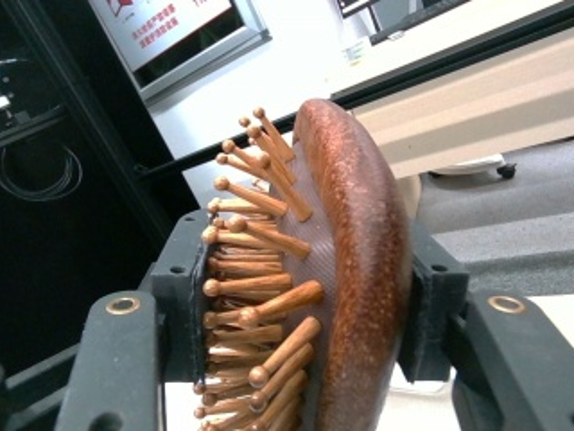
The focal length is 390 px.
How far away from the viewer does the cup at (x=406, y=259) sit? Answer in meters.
I don't see the cup anywhere in the frame.
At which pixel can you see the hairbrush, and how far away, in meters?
(x=354, y=252), 0.071 m
